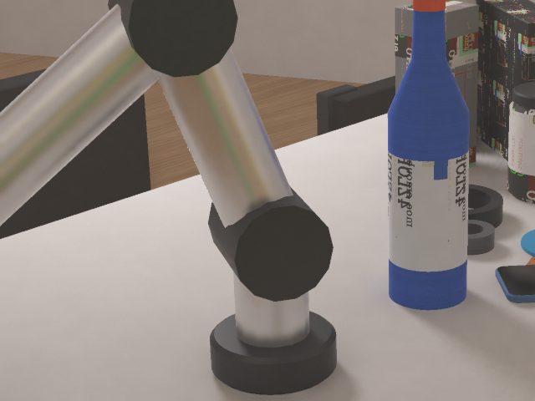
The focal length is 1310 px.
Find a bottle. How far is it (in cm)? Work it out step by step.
Location: (428, 173)
Endpoints: (388, 154), (468, 154)
Size in pixels = 468 − 388 = 80 px
Actual size ≈ 7.4 cm
Distance from the camera = focal length × actual size ÷ size in pixels = 1310 × 7.4 ÷ 80 = 121.2 cm
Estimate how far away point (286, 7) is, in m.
4.52
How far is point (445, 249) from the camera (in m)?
1.24
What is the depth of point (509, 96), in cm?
163.2
